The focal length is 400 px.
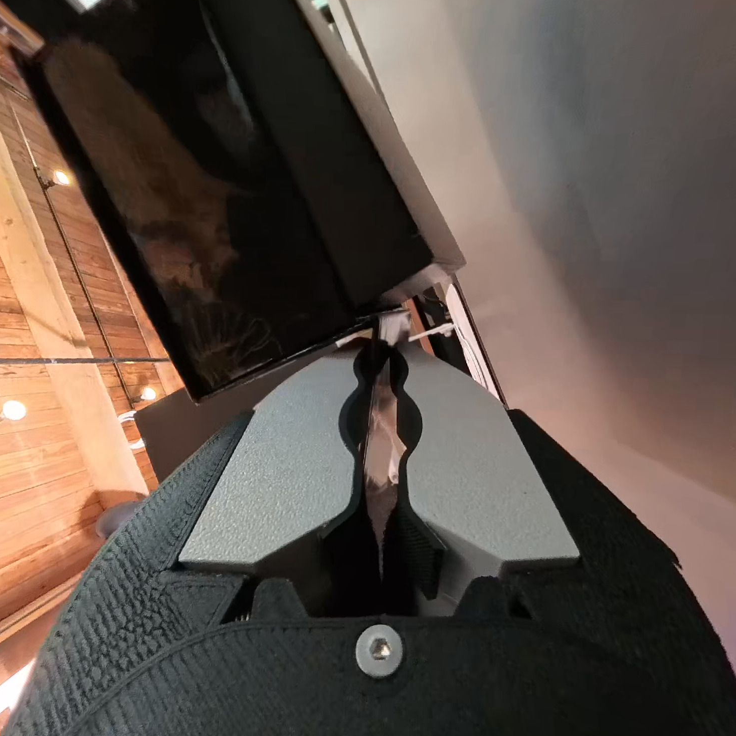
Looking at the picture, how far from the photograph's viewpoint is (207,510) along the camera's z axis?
7.2cm

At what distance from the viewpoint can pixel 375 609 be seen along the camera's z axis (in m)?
0.090

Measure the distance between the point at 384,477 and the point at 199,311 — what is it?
0.078 metres

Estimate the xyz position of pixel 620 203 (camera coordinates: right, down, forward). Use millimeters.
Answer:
(70, -46, 110)

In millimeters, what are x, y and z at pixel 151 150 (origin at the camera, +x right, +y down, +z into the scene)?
(-60, -61, 117)

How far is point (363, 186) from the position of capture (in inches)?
4.27

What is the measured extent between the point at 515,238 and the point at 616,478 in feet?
0.430

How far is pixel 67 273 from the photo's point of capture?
3.827 m

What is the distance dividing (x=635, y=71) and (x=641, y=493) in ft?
0.520

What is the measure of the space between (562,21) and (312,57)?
0.218 ft

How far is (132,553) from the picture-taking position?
0.216 feet

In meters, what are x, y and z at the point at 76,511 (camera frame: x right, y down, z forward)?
(-2.075, 1.031, 2.961)

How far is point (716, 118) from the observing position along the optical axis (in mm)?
73

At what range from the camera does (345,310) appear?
11.3cm

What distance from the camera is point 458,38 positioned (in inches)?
7.07

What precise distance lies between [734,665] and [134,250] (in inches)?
10.19

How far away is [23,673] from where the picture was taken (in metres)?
1.760

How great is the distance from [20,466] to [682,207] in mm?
3591
